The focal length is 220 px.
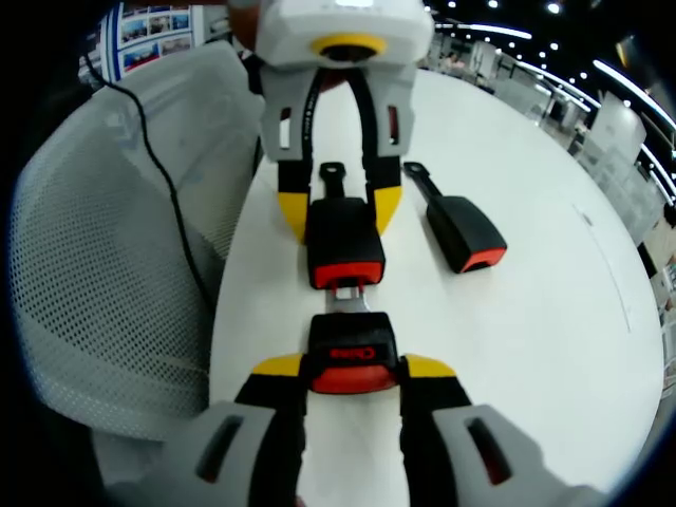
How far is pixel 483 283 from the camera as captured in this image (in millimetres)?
163

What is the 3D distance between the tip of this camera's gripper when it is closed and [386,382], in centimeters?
2.9

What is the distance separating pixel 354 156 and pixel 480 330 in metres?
0.233

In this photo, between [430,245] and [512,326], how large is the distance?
0.104 m

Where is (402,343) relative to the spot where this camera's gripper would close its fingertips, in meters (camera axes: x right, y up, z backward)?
(0.034, 0.005, -0.011)

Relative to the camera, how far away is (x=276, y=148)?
0.397ft

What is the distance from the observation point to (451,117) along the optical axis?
0.408 m

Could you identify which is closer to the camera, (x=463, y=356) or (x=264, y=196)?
(x=463, y=356)

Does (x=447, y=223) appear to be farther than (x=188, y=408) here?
Yes

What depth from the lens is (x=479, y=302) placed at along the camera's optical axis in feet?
0.503

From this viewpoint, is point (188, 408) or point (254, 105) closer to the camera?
point (188, 408)

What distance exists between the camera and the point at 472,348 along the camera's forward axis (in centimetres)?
13.3

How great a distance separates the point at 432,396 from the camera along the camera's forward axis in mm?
66

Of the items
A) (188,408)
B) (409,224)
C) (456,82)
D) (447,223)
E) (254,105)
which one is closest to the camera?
(188,408)

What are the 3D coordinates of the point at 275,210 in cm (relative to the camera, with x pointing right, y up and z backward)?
(-6.5, 4.4, -19.7)

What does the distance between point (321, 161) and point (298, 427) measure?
0.257 metres

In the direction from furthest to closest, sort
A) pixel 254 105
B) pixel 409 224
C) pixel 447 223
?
pixel 254 105, pixel 409 224, pixel 447 223

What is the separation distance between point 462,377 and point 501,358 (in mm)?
40

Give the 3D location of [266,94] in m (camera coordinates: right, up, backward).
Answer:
(-0.044, 0.092, -0.095)

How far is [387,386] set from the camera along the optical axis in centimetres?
10.4

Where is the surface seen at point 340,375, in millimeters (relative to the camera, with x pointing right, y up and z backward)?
(-2, -59, -102)

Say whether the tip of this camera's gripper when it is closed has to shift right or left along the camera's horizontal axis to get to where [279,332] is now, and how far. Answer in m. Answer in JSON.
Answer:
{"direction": "left", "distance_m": 0.047}

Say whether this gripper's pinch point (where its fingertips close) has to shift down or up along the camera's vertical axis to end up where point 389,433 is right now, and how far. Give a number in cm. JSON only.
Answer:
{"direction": "down", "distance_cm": 4.5}

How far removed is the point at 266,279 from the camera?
15.8 centimetres

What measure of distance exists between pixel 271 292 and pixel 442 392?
0.126 m

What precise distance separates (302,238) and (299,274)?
2.8cm

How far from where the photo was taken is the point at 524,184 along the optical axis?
269 millimetres
